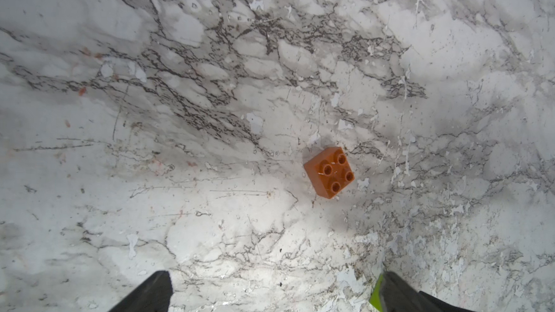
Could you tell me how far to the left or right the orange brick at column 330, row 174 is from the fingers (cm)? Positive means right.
+4.8
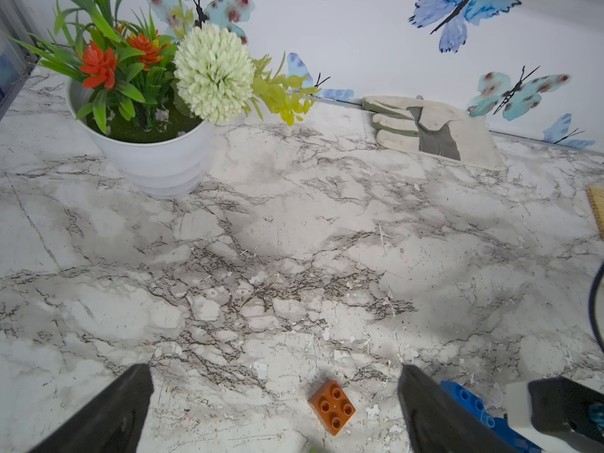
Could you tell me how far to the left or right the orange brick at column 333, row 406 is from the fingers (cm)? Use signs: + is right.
+6.0
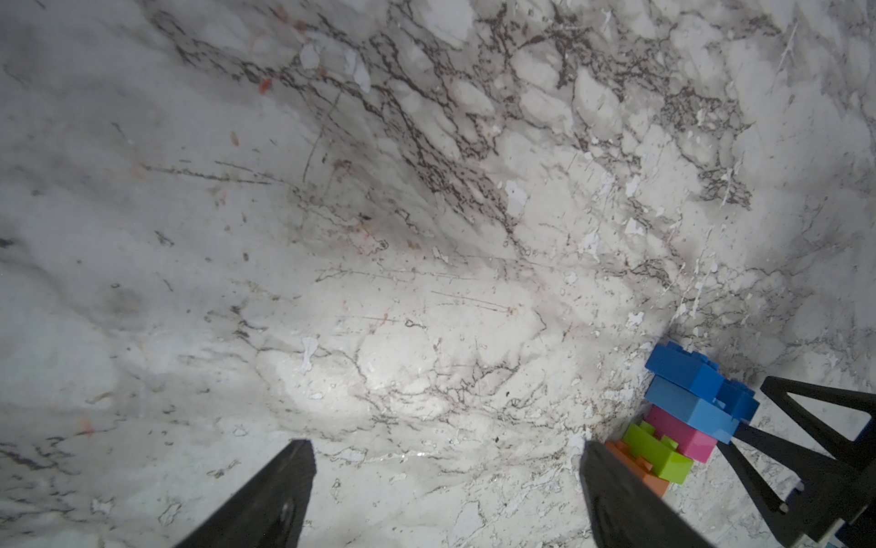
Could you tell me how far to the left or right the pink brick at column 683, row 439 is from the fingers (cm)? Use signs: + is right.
+17.0
